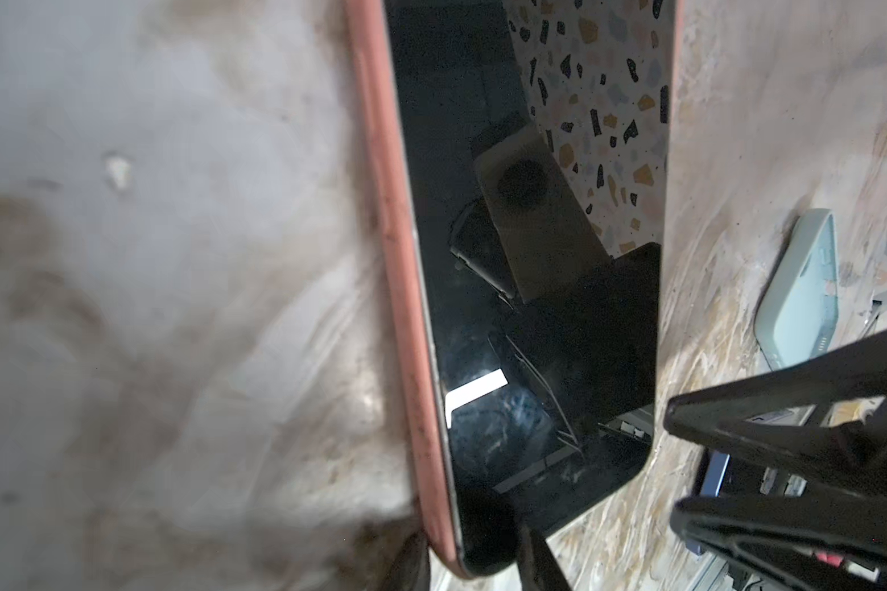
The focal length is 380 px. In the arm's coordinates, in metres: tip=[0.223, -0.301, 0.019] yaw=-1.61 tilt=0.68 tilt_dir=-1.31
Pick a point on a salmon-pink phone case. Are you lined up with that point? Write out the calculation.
Salmon-pink phone case: pixel (438, 487)
Spot straight below the gripper: (471, 560)
Gap right in the picture ~ -0.009 m
Gap up in the picture ~ 0.023 m
Picture right, in the arm's axes = (cos(yaw), sin(yaw)) = (cos(-1.61), sin(-1.61)) = (-0.039, -0.999)
Picture up, in the arm's axes = (-sin(yaw), cos(yaw)) = (0.999, -0.039)
Move = gap right * picture right + gap up * picture up = -0.009 * (-0.039, -0.999) + 0.023 * (0.999, -0.039) = (0.023, 0.008) m
Target = tip + move = (0.223, -0.301) + (0.023, 0.008) = (0.246, -0.293) m
Length of the move = sqrt(0.023**2 + 0.008**2) = 0.024 m
Lined up (within 0.02 m)? 0.024 >= 0.02, so no
